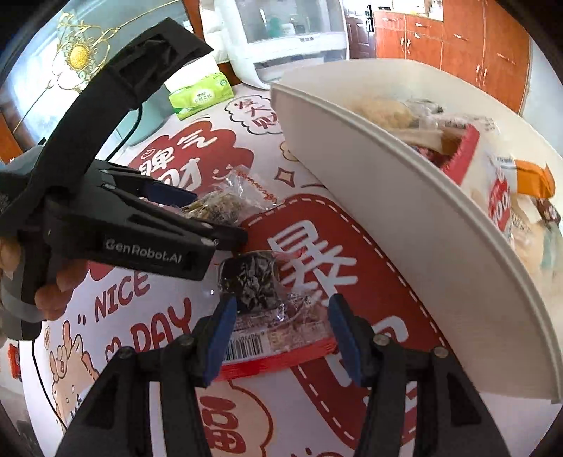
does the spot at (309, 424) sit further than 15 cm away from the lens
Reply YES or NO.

NO

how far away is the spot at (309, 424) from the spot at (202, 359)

8.1 cm

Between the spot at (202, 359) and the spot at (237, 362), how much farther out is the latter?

4.4 cm

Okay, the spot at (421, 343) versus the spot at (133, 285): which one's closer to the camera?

The spot at (421, 343)

